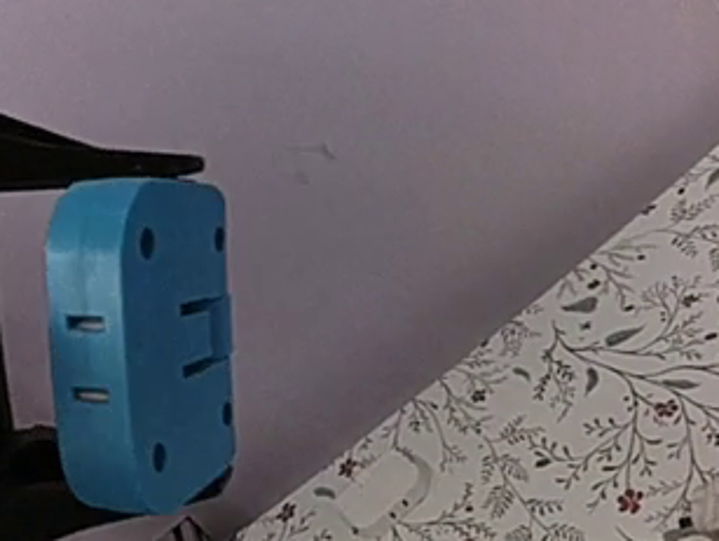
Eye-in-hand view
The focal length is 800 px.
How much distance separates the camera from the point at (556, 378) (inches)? 23.5 in.
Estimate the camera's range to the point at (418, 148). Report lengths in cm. 66.2 cm.
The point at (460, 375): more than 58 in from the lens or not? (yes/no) No.
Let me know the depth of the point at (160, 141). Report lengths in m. 0.588 m.
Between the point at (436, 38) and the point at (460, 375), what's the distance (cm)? 28.0 cm.
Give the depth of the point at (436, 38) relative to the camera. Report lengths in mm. 636 mm.
